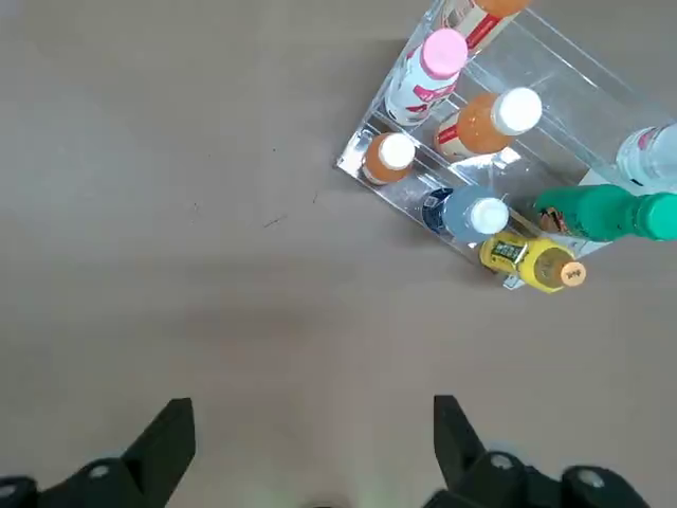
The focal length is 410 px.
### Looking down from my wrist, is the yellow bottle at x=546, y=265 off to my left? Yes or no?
no

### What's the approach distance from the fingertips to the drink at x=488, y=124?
25.1 cm

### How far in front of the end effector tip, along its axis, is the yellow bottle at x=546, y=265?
33.5 cm

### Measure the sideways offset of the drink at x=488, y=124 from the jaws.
14.8 cm right

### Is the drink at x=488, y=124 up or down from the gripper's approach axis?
up

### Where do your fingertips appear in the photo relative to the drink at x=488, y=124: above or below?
below

